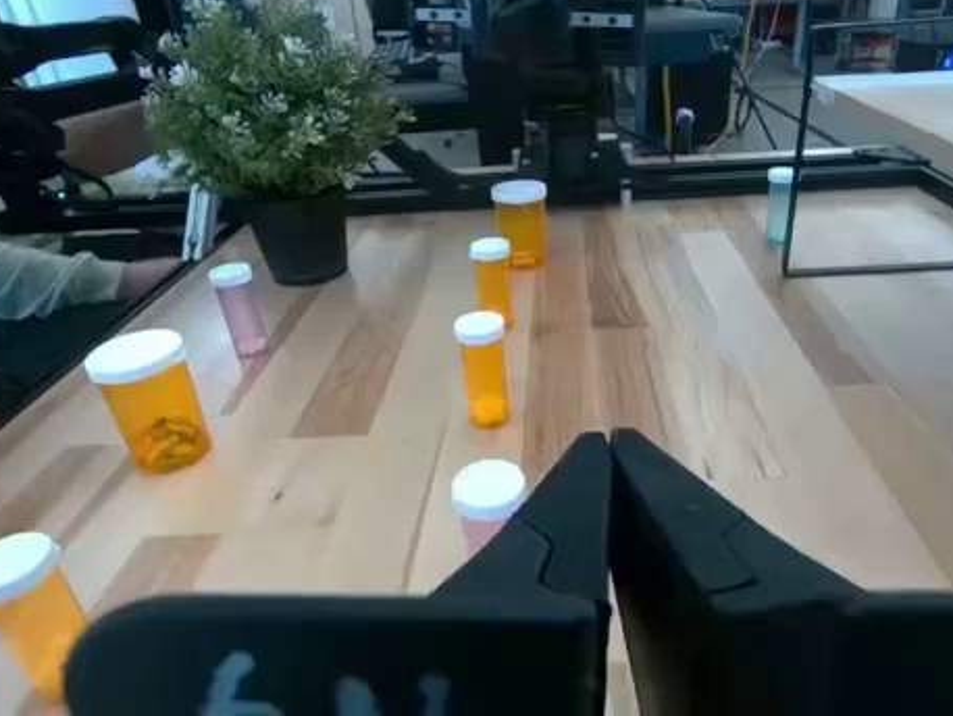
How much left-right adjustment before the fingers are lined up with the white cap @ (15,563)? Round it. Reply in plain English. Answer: Roughly 19 cm left for the white cap @ (15,563).
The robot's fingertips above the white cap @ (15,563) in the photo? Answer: Yes.
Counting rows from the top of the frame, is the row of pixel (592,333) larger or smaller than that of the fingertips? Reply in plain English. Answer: The row number is smaller for pixel (592,333).
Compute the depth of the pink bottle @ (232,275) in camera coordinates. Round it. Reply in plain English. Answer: 44 cm.
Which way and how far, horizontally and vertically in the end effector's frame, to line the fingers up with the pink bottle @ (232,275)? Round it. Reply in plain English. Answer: To center the pink bottle @ (232,275) on the tool axis, the gripper moves 22 cm left and 6 cm down.
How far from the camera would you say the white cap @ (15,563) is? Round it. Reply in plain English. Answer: 22 cm or so.
